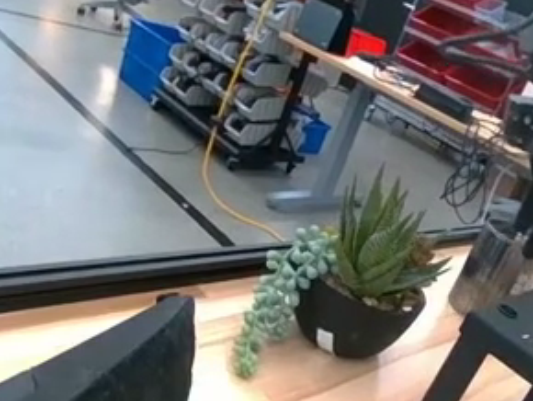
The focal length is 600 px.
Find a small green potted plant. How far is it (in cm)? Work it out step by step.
Location: (342, 284)
Endpoints: (292, 247), (380, 351)
Span in pixels = √((380 - 292)² + (351 - 247)²) = 136 px
Real span ≈ 10.1 cm
Distance = focal length · real span / span in pixels = 600 · 10.1 / 136 = 44.6 cm
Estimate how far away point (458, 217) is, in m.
3.10
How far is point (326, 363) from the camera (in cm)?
43.6
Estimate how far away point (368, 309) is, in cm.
41.6
